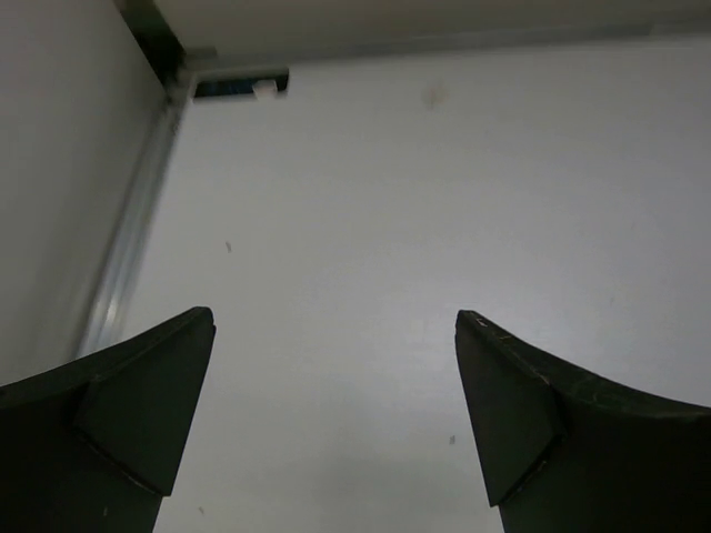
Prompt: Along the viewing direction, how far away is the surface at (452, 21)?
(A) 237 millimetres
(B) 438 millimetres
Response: B

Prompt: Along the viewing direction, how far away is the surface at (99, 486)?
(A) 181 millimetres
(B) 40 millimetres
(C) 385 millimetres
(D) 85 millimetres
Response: D

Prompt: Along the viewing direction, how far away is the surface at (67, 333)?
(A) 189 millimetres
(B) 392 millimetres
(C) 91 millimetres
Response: B

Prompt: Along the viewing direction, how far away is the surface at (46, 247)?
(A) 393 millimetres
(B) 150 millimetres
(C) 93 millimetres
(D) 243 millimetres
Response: A

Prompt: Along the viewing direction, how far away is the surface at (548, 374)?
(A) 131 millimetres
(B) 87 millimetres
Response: B

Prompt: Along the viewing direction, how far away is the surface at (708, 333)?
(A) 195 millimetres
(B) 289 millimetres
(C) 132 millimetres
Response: B

